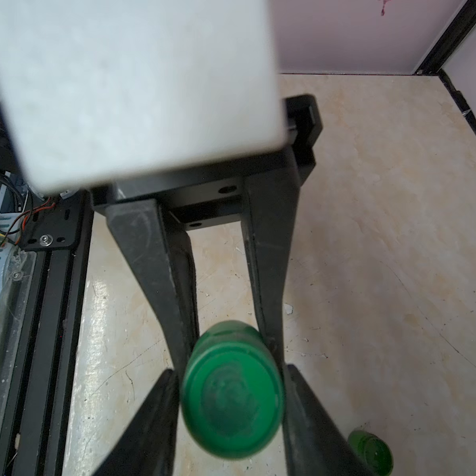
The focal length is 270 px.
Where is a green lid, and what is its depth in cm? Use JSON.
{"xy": [232, 390], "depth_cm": 8.2}
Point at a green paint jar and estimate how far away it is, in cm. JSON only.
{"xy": [372, 450], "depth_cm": 27.0}
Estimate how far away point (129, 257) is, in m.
0.095
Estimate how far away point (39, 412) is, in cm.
28.5
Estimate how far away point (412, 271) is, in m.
0.390
